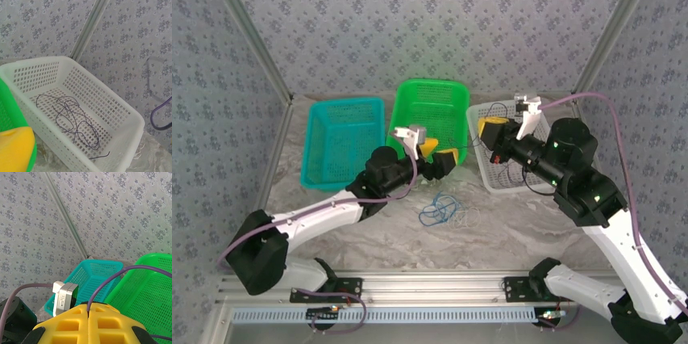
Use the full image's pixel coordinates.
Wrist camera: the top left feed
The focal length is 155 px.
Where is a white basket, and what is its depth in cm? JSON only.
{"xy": [32, 61], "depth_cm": 41.7}
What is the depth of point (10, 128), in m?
0.274
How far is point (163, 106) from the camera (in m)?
0.640
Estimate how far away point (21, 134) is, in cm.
8.2
